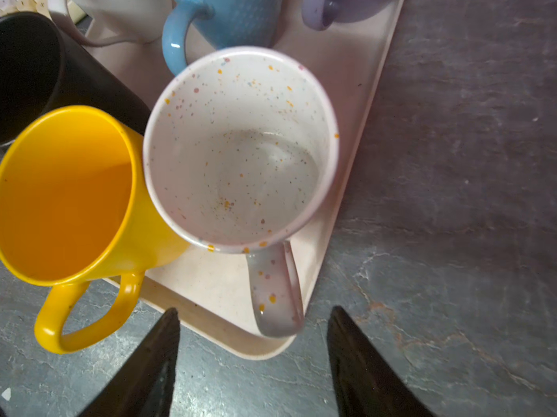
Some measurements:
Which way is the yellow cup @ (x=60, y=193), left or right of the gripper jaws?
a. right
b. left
b

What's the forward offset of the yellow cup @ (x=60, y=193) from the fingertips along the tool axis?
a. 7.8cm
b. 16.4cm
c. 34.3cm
a

